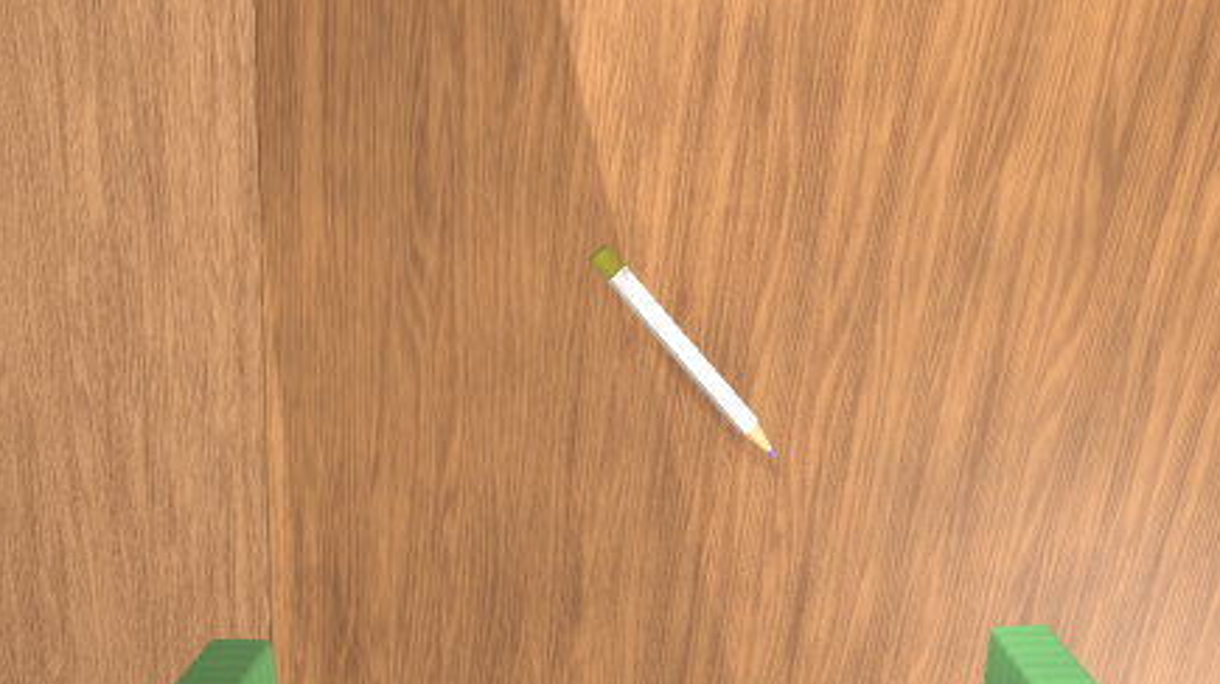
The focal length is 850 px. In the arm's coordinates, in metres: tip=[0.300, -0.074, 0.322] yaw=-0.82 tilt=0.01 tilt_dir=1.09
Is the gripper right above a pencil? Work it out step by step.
Pencil: pixel (680, 346)
Going straight down, the gripper lands at: (632, 308)
Error right in the image ≈ 0.022 m
Error up in the image ≈ -0.015 m
Image right, in the arm's axes = (cos(yaw), sin(yaw)) = (cos(-0.82), sin(-0.82)) = (0.682, -0.731)
Image up, in the arm's axes = (-sin(yaw), cos(yaw)) = (0.731, 0.682)
Move = error right × image right + error up × image up = 0.022 × (0.682, -0.731) + (-0.015) × (0.731, 0.682) = (0.004, -0.026) m
Target = tip + move = (0.300, -0.074) + (0.004, -0.026) = (0.304, -0.100) m
Length of the move = √(0.004² + (-0.026)²) = 0.026 m
Lined up (within 0.02 m)? 0.026 ≥ 0.02, so no
